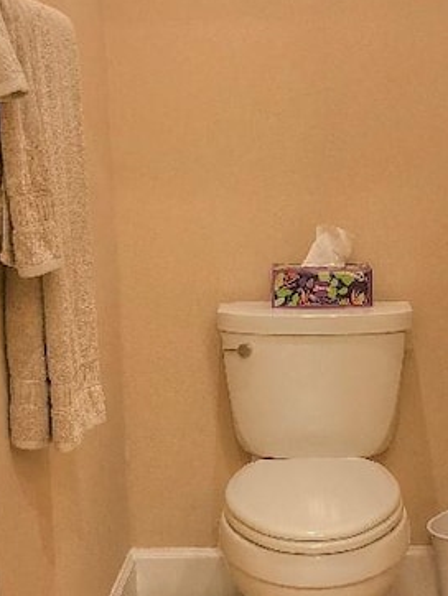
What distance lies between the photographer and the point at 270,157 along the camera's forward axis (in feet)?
8.20

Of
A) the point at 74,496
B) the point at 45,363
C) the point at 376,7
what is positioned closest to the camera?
the point at 45,363

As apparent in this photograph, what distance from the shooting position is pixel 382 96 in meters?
2.46

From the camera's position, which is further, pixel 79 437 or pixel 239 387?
pixel 239 387

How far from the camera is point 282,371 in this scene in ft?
7.82

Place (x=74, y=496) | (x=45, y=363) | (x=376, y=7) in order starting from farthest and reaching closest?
(x=376, y=7)
(x=74, y=496)
(x=45, y=363)

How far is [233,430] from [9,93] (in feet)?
4.49

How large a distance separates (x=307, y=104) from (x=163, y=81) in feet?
1.12

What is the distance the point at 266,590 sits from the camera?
1.91 m

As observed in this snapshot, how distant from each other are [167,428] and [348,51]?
1.02 m

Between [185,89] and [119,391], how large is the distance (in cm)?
75

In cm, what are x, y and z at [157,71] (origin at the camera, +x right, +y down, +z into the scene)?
(-15, -53, 250)

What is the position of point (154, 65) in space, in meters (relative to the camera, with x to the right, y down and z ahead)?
(-0.16, -0.55, 2.50)

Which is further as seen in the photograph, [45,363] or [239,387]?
[239,387]

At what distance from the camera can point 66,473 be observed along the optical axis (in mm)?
2011

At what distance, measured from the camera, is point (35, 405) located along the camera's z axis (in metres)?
1.65

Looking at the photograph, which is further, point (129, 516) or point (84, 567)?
point (129, 516)

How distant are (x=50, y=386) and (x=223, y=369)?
0.95 metres

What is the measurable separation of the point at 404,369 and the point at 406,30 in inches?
31.7

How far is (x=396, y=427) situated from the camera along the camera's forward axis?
2580mm

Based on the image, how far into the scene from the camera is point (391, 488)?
2.04 m

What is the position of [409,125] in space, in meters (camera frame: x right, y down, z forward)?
(0.44, -0.41, 2.47)

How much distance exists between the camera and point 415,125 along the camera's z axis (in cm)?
247
